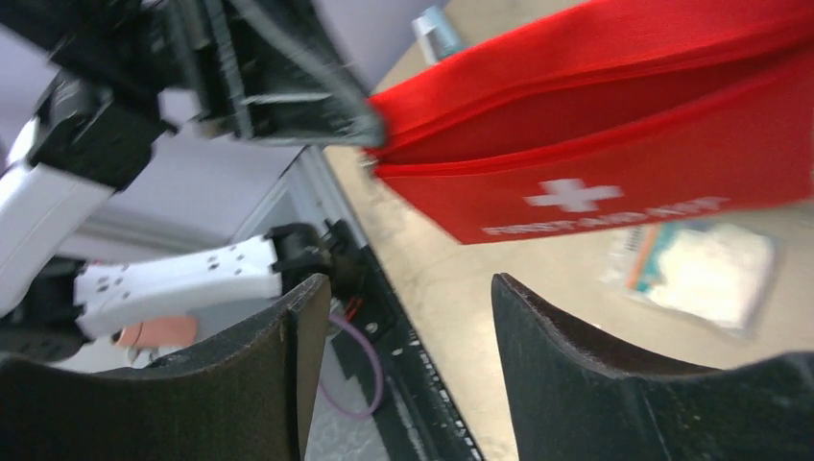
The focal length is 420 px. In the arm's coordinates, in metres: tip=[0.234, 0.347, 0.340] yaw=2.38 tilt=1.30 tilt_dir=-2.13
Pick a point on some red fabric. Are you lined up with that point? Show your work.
Red fabric: at (629, 110)
Going straight down, the gripper lands at: (614, 343)
Error right in the picture ≈ 0.075 m
Error up in the picture ≈ 0.065 m
Picture right, in the arm's axes = (cos(yaw), sin(yaw)) = (cos(2.38), sin(2.38)) = (-0.724, 0.690)
Picture up, in the arm's axes = (-sin(yaw), cos(yaw)) = (-0.690, -0.724)
Move = error right × picture right + error up × picture up = 0.075 × (-0.724, 0.690) + 0.065 × (-0.690, -0.724) = (-0.099, 0.005) m
New position = tip + move = (0.234, 0.347) + (-0.099, 0.005) = (0.135, 0.352) m
Length of the move = √((-0.099)² + 0.005²) = 0.099 m
Lined up (within 0.02 m)? 0.099 ≥ 0.02, so no
